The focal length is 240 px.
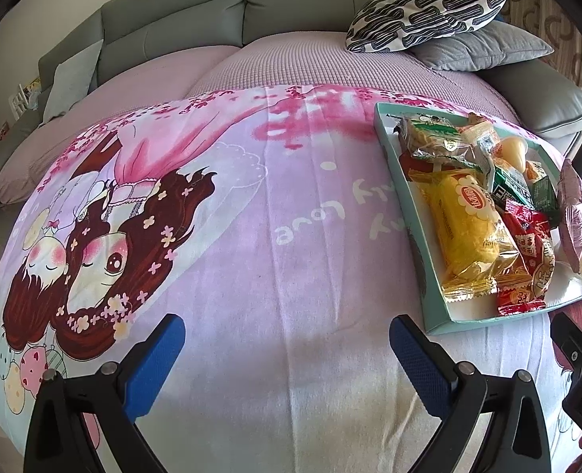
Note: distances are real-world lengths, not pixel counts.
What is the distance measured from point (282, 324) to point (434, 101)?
0.371m

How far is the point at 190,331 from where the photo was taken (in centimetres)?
13.8

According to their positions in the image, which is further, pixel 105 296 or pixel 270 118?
pixel 270 118

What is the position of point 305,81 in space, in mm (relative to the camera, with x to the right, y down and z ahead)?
(25, -260, 348)

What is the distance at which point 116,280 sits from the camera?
6.34 inches

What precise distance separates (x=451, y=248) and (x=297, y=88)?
0.298m

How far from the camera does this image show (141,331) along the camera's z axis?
13.7cm

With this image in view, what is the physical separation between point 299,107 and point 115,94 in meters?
0.643

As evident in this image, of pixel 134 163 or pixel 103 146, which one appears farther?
pixel 103 146

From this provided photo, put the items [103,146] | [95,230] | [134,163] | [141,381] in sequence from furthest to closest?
[103,146]
[134,163]
[95,230]
[141,381]

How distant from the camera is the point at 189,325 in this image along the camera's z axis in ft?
0.459

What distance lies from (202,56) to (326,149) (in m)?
0.691

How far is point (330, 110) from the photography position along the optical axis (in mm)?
264

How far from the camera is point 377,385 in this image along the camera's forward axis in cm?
11.2

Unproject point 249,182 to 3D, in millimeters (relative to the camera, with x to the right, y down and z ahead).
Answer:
(-35, -47, 203)

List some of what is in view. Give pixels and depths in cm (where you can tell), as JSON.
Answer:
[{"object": "sofa", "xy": [286, 10]}, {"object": "printed cloth", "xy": [286, 251], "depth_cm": 16.4}]

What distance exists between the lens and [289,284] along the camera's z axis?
5.94 inches

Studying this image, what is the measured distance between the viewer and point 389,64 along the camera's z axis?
0.352 metres
